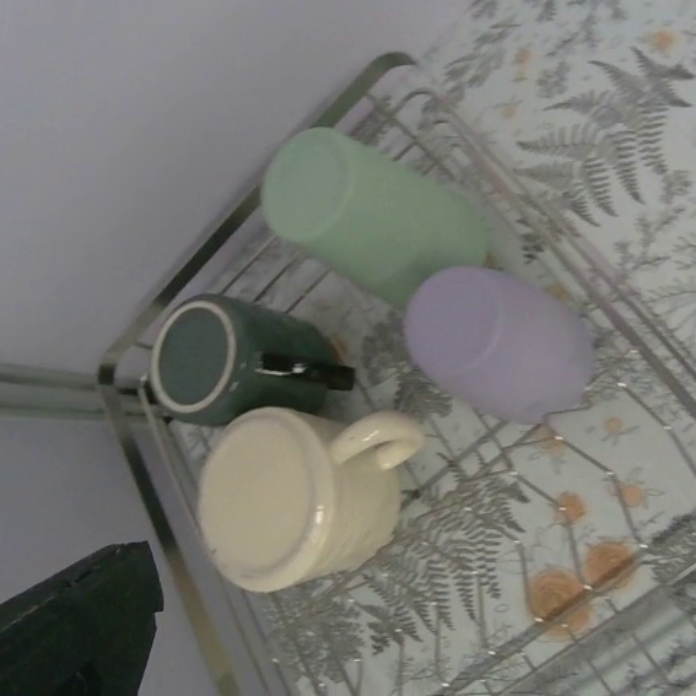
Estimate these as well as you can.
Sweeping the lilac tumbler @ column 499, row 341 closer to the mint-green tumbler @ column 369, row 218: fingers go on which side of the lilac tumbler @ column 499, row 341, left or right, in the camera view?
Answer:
right
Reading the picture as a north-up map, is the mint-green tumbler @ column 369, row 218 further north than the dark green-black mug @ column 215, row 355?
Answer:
yes
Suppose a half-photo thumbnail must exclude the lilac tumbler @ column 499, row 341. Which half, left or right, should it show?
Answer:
left
